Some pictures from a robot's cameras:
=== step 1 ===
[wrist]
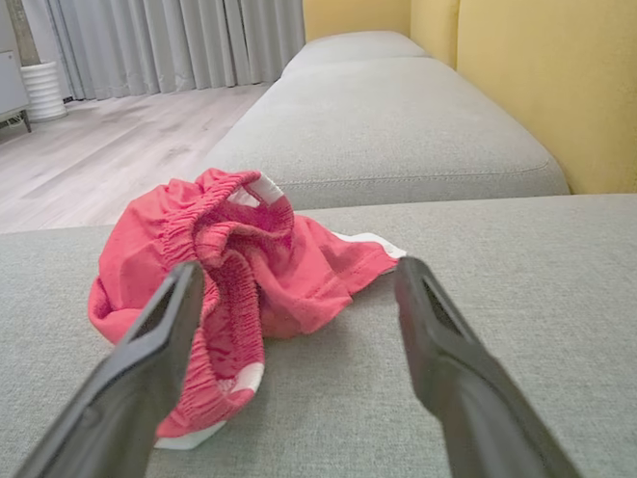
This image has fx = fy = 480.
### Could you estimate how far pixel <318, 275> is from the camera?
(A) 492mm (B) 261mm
B

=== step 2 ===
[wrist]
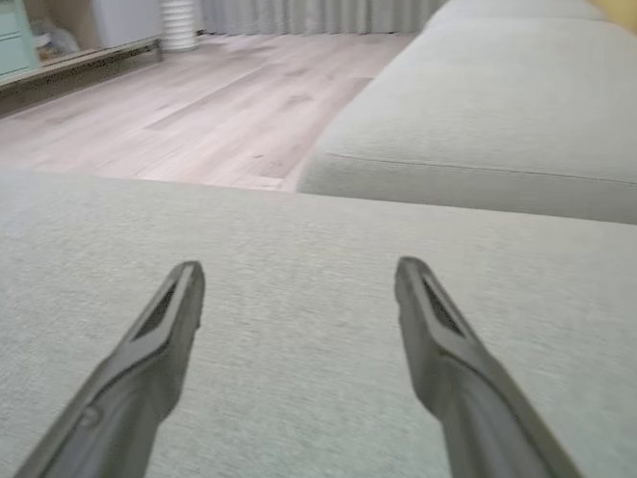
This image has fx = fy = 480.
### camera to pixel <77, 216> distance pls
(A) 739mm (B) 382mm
B

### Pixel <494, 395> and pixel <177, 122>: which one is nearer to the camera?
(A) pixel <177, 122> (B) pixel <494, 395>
B

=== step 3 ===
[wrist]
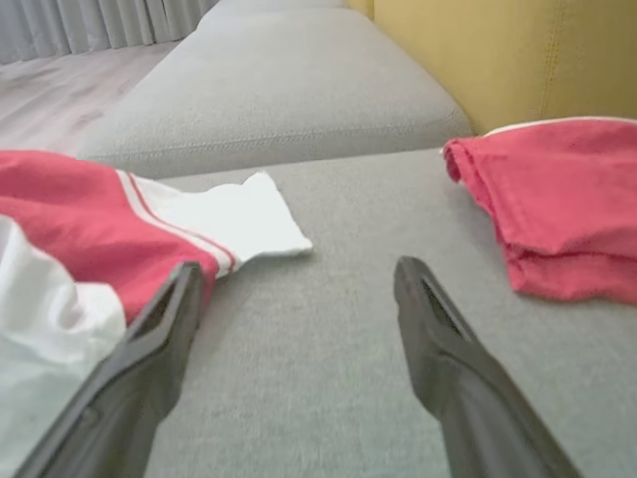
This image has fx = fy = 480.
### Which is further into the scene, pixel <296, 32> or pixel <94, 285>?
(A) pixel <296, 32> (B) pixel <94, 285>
A

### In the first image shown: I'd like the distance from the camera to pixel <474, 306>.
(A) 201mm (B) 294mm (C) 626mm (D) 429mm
B

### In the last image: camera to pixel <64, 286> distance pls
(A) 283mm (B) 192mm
B

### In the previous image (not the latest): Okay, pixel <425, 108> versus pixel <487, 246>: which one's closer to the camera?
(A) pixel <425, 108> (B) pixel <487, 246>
B

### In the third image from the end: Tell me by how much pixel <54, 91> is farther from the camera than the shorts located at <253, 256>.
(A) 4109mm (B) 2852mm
B

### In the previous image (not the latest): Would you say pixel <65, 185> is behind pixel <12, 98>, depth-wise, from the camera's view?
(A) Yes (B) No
B

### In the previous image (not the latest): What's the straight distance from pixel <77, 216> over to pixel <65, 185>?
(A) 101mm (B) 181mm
A

